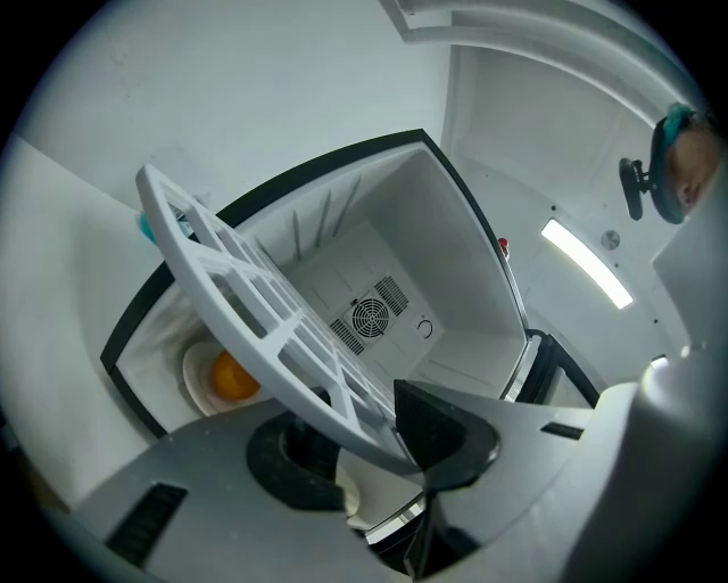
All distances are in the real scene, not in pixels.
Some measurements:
How far is the point at (x=314, y=252) to the point at (x=489, y=345)? Answer in a sentence. Answer: The distance from the point at (x=314, y=252) to the point at (x=489, y=345) is 0.384 meters.
Which is at a greater distance from the camera, the orange or the point at (x=505, y=285)? Answer in a sentence. If it isn't there, say "none". Answer: Of the pair the orange and the point at (x=505, y=285), the one farther out is the point at (x=505, y=285).
